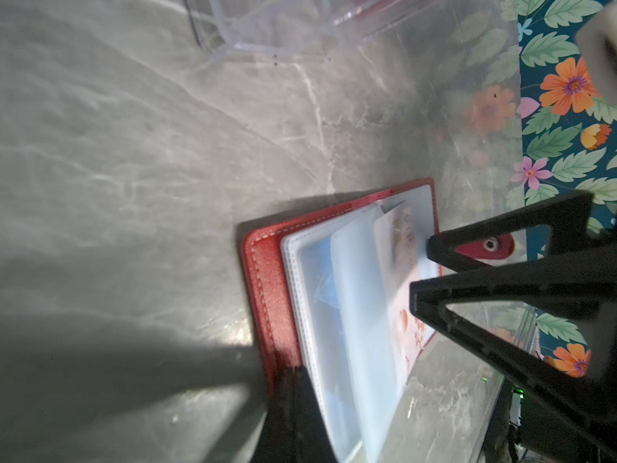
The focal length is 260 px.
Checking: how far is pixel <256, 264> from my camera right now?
Somewhere near 89 mm.
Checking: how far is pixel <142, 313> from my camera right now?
Somewhere near 68 mm.
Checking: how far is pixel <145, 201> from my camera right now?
Somewhere near 69 mm.
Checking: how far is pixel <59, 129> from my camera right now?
Somewhere near 58 mm.
